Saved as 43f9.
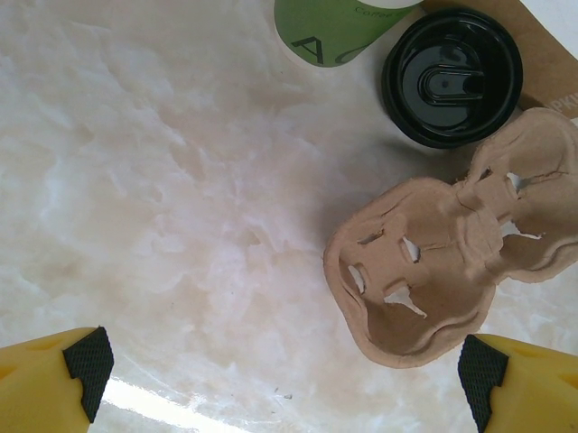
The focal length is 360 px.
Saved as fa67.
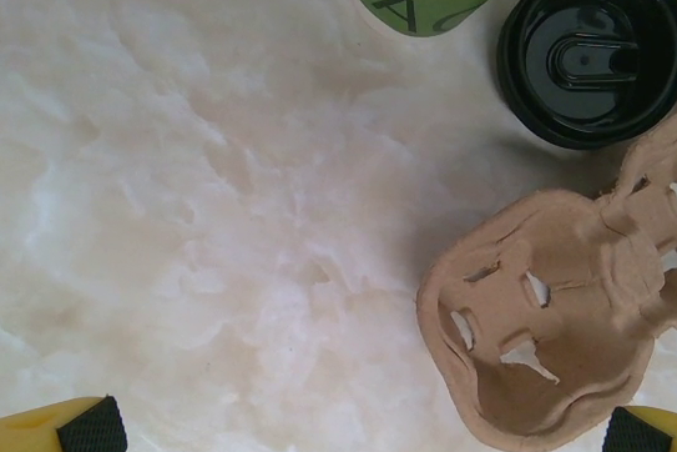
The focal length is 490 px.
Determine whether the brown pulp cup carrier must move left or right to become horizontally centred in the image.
left
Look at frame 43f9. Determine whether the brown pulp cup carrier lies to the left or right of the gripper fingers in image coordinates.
right
